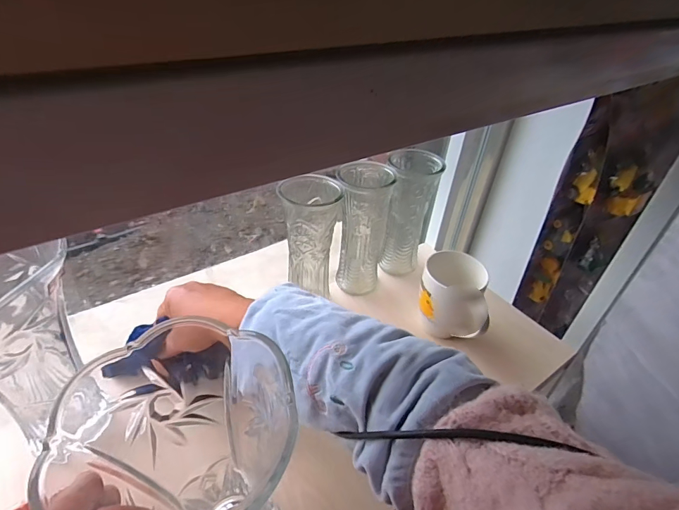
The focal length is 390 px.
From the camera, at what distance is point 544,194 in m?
0.757

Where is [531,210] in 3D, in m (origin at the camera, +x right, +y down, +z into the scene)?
(0.392, -0.091, 0.804)

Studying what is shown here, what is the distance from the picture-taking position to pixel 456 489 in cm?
21.8

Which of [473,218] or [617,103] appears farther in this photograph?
[473,218]

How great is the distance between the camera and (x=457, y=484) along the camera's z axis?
218mm

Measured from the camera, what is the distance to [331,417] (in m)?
0.304

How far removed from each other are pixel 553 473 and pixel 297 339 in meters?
0.196

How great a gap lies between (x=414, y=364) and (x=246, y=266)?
1.753 meters

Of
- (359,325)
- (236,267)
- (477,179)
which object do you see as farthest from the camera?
(236,267)

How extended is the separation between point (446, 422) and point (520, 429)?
0.138 feet

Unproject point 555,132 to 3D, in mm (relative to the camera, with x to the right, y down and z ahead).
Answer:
(372, -211, 679)

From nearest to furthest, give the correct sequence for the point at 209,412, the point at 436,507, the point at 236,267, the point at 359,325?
the point at 436,507 < the point at 209,412 < the point at 359,325 < the point at 236,267

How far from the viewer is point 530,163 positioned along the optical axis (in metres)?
0.757

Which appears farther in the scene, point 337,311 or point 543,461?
point 337,311

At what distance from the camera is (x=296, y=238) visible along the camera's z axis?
49.0 cm

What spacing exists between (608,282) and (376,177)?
0.328 metres

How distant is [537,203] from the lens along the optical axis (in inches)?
30.76

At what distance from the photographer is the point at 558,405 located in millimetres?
974

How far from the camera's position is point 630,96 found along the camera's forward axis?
0.555m

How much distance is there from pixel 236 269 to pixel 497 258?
1358 mm

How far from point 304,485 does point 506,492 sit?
10.08 inches

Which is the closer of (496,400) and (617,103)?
(496,400)

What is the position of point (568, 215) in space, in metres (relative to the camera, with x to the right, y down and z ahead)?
(0.396, -0.069, 0.683)
